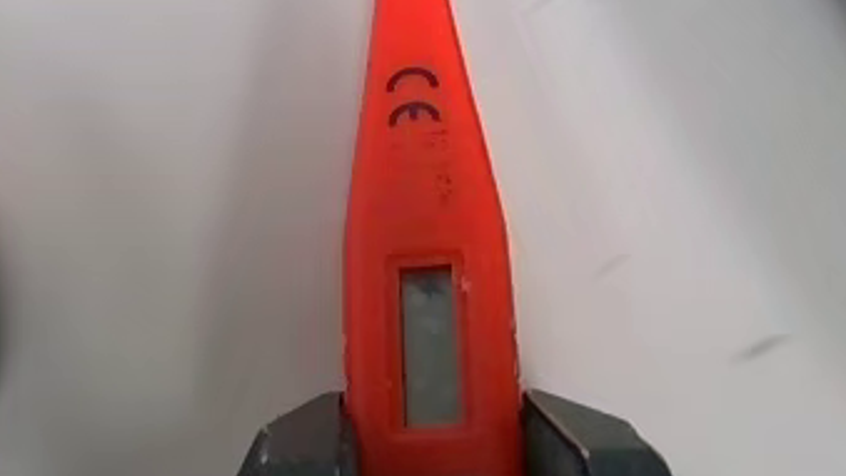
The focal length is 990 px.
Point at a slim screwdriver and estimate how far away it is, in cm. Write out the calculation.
Location: (427, 347)
Endpoints: (345, 339), (512, 331)
Apparent size = sqrt((512 - 345)**2 + (339 - 331)**2) = 167 px
True size ~ 1.5 cm
Distance from the camera = focal length * true size / apparent size = 990 * 1.5 / 167 = 8.9 cm
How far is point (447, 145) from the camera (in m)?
0.094
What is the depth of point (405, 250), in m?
0.091
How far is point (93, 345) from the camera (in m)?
0.110
